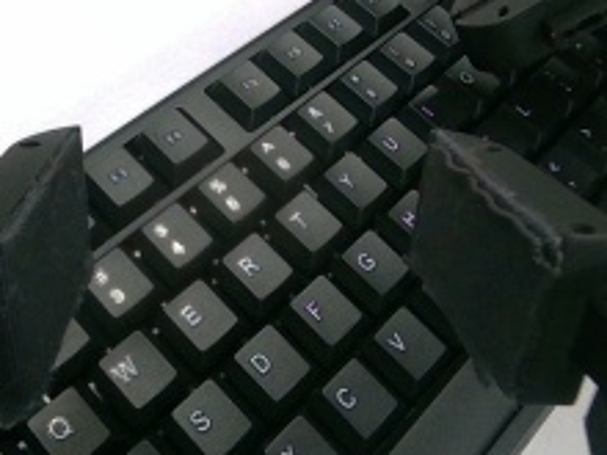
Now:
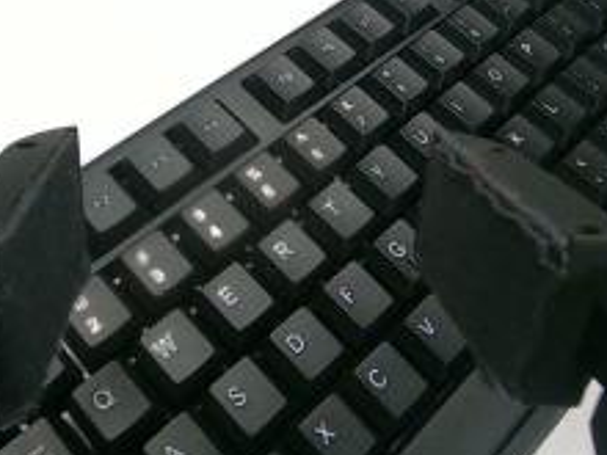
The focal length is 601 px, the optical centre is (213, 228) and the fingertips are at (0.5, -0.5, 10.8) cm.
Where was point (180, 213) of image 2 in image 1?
[141, 229]
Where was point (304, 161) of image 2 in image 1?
[271, 171]
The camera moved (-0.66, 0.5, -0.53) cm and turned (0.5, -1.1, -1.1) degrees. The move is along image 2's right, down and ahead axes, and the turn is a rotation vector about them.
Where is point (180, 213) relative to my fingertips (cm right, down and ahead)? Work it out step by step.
Same point in image 1: (141, 229)
Lens distortion: small
Without the rotation = (141, 229) rotated by (-0.5, 1.1, 1.1) degrees = (153, 233)
Parallax in x = 153 - 180 = -27 px
Pixels from centre = 153 - 213 = -60 px
Depth = (focal length × move right - pixels from centre × move ahead) / parallax = (601 × (-0.66) - (-60) × (-0.53)) / (-27) = (-396.66 - 31.8) / (-27) = -428.46 / (-27) = 15.9 cm
Right of the camera = (x - centre x) × depth / focal length = (180 - 213) × 15.9 / 601 = -0.9 cm
Down from the camera = (y - centre y) × depth / focal length = (213 - 228) × 15.9 / 601 = -0.4 cm
Offset = (right, down, depth) - fingertips = (-0.9, -0.4, 15.9) - (0.5, -0.5, 10.8) = (-1.4, 0.1, 5.1) cm
Is that point where the fingertips would close? no
